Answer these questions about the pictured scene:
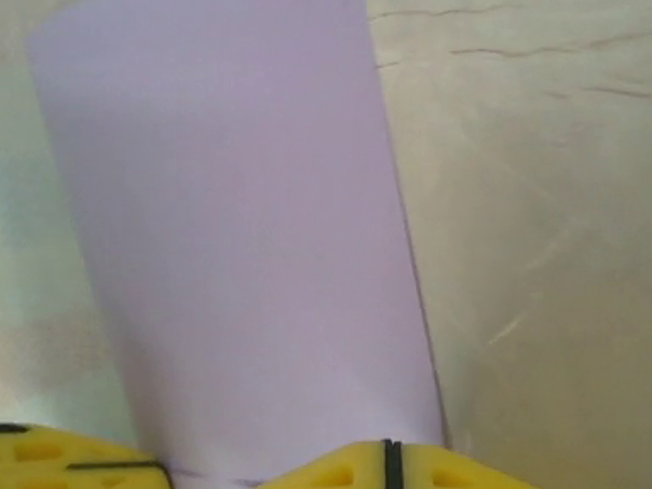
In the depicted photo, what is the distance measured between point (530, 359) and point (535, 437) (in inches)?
0.44

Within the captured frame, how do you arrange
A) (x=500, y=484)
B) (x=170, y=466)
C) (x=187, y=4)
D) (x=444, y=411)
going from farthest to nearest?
(x=170, y=466), (x=187, y=4), (x=444, y=411), (x=500, y=484)

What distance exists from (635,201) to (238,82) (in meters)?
0.07

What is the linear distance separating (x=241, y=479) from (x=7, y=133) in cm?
11.3

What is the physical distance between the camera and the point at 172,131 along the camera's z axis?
131 mm

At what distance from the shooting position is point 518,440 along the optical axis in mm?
90

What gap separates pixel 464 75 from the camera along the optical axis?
0.272 feet

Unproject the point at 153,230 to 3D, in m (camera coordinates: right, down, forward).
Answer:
(-0.036, -0.003, 0.145)

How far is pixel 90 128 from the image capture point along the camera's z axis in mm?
154

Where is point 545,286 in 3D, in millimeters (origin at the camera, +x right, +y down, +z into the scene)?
(28, 5, 82)

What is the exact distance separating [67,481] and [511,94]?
0.13 m

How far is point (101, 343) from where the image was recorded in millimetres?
177

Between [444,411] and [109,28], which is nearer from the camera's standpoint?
[444,411]

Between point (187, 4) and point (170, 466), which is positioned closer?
point (187, 4)

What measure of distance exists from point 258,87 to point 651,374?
0.07 metres

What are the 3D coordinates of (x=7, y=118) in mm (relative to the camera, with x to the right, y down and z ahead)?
(-84, -34, 184)

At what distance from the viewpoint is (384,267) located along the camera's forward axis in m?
0.10

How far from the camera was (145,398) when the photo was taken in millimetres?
166

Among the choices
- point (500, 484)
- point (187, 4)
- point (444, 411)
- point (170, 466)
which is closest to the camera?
point (500, 484)

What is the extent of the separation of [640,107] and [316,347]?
67 mm

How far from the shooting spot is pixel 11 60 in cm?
17.5

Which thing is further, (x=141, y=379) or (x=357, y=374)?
(x=141, y=379)

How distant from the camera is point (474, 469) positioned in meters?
0.08
